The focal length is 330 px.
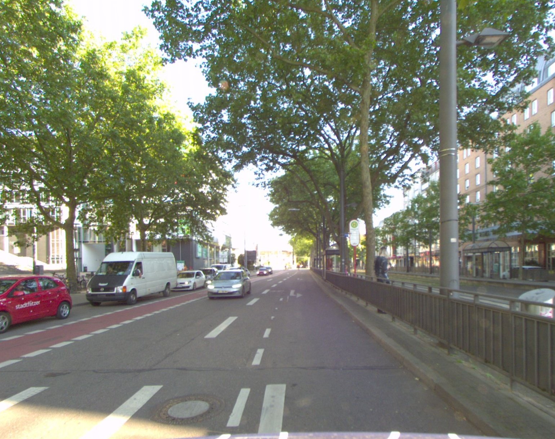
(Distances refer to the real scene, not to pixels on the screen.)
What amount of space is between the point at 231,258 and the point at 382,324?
48.8 meters

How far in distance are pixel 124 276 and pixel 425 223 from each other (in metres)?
34.9

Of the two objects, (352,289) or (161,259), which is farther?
(161,259)

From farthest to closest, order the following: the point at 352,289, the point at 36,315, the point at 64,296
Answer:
the point at 352,289 > the point at 64,296 > the point at 36,315

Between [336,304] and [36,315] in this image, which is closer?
[36,315]

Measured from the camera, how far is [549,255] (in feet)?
124

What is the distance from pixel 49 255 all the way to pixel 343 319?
6916 centimetres

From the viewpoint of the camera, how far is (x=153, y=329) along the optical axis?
886cm

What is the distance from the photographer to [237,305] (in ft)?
46.2

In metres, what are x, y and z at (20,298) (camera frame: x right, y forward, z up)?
(-6.95, 8.80, -2.14)

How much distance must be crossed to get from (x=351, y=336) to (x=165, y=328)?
204 inches

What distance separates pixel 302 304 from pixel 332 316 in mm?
3742

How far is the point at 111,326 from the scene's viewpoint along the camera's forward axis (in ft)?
31.3

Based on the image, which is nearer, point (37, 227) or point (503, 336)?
point (503, 336)

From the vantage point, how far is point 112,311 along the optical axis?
13215 millimetres

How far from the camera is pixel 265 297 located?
17.2 m

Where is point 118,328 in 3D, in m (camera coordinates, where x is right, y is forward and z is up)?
(-4.58, 9.18, -3.14)

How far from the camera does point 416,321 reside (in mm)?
5826

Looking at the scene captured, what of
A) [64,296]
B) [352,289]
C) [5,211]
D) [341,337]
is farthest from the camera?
[5,211]

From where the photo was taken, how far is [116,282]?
14191 millimetres

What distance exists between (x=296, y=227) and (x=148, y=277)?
36279mm

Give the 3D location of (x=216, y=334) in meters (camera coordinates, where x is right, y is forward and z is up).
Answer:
(-1.55, 7.96, -2.88)

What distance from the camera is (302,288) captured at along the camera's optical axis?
22.4 m
